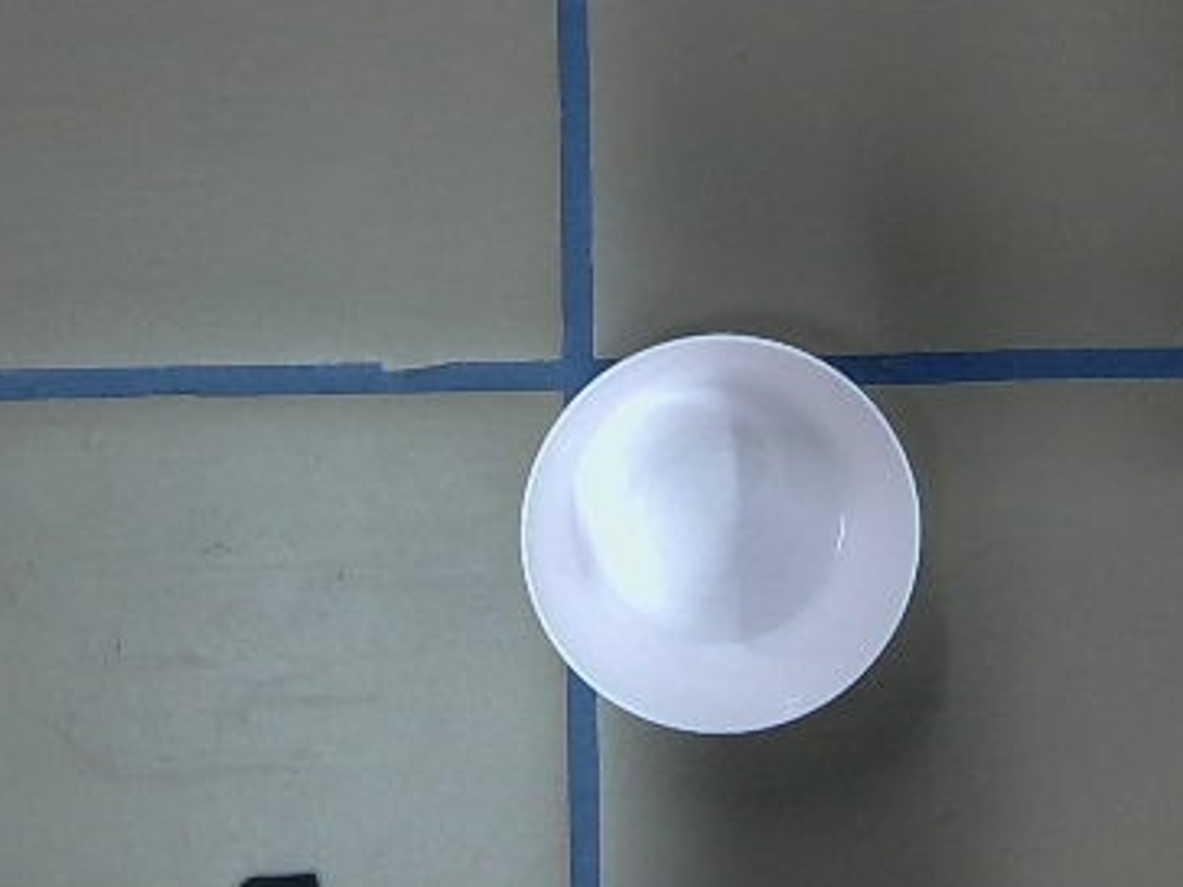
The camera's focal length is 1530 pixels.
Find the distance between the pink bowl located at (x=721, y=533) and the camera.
Estimated at 49.1 centimeters.
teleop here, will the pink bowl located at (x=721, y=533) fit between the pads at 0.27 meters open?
yes
